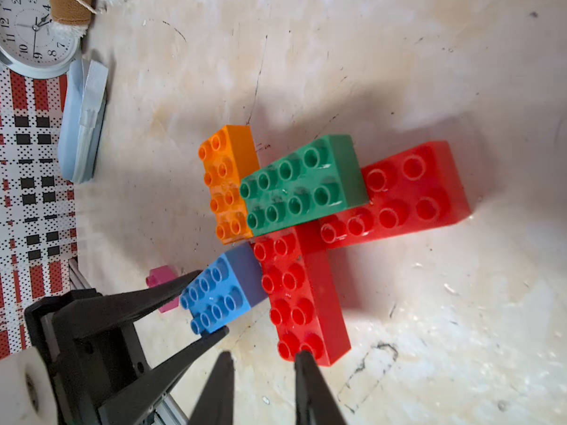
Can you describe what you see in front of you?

Several colourful toy building bricks lie on a pale, worn surface near my black gripper, with a round clock, a light blue object and a checked cloth off to one side.

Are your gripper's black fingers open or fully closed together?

Open

From where this photo was taken, how far away is the spot at [173, 144]? Answer in m. Reply in plain English.

I'd estimate 0.297 meters.

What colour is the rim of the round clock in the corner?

White or pale grey

Which is at less depth: the orange brick @ [227, 180] or the red brick @ [299, 293]? Reply in plain English.

The red brick is in front.

